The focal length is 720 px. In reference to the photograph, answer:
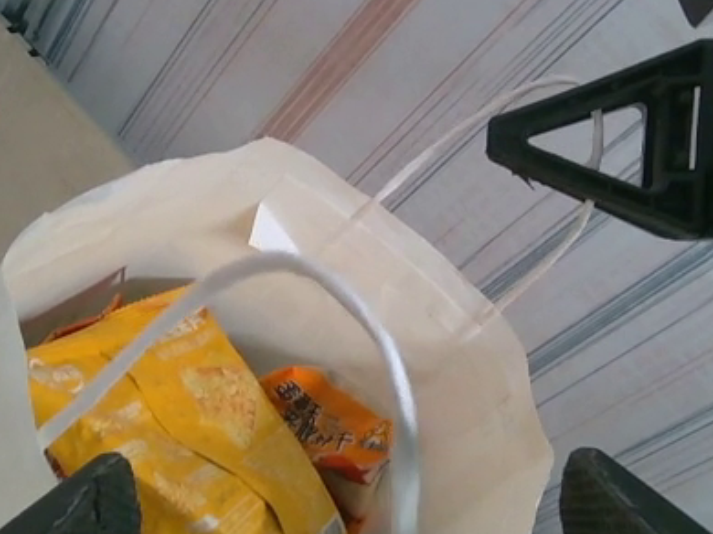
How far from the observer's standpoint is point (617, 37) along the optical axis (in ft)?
1.622

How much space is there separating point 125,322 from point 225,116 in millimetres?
378

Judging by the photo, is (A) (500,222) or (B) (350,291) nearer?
(B) (350,291)

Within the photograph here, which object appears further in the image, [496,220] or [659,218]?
[496,220]

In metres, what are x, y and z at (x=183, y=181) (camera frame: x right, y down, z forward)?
(-0.065, -0.032, 0.266)

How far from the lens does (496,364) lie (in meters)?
0.318

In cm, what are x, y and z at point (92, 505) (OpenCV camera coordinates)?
(-3.0, 2.7, 8.1)

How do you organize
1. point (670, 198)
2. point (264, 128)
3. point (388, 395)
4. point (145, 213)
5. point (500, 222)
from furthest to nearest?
point (264, 128) → point (500, 222) → point (388, 395) → point (145, 213) → point (670, 198)

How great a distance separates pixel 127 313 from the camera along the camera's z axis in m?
0.294

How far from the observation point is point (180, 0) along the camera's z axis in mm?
605

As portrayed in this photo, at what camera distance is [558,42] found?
1.673ft

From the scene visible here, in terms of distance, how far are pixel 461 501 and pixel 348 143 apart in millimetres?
361

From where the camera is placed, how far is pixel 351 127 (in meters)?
0.592

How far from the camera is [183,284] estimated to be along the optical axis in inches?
13.27

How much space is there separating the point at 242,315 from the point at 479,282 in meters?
0.296

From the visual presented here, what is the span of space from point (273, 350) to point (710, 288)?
1.161 ft

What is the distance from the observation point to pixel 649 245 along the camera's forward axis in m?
0.542

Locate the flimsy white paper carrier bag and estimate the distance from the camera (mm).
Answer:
(474,410), 321 mm
